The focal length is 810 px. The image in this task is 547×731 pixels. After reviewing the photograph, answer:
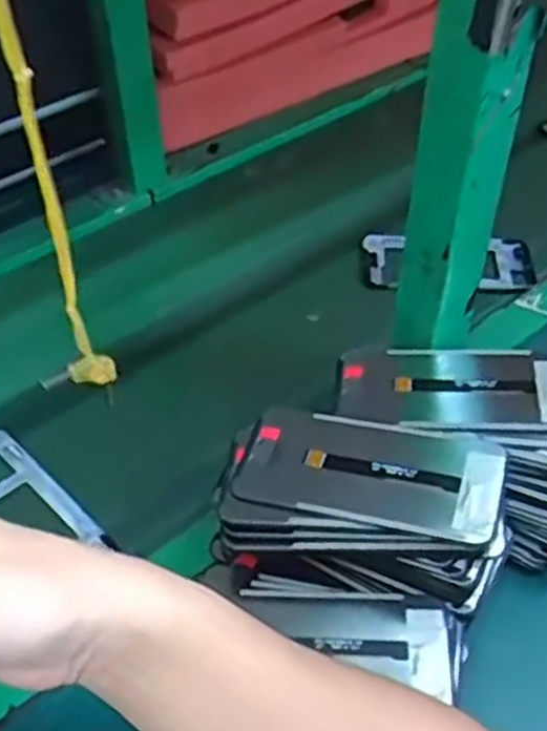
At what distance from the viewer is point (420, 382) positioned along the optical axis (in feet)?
1.849

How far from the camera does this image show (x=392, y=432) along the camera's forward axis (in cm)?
51.4

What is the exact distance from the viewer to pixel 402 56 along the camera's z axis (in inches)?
39.84

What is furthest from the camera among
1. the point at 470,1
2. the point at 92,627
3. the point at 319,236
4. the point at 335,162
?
the point at 335,162

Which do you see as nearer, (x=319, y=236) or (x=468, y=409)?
(x=468, y=409)

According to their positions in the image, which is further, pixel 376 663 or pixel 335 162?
pixel 335 162

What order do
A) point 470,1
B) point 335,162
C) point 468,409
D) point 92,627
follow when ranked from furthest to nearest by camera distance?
point 335,162, point 468,409, point 470,1, point 92,627

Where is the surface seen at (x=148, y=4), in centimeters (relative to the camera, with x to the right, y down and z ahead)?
(-11.3, -32.6, 74.4)

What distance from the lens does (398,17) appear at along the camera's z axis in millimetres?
949

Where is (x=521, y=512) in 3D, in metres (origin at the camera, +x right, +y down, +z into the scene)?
(0.161, 0.095, 0.525)

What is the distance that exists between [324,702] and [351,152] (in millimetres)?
719

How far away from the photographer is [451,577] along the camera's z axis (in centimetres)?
47.4

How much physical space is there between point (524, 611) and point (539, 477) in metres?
0.090

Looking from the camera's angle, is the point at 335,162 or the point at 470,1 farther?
the point at 335,162

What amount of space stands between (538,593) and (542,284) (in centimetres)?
32.6

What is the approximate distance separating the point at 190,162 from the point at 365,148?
19.9 cm

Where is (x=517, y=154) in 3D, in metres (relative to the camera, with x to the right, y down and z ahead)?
(0.259, -0.223, 0.873)

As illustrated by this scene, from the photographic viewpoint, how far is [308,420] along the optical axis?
52.9 centimetres

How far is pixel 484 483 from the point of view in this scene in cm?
47.3

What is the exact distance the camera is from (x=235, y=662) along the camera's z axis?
300 millimetres

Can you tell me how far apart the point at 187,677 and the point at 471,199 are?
33.9cm

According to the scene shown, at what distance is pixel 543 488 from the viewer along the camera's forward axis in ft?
1.693

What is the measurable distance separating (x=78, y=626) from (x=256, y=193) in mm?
726
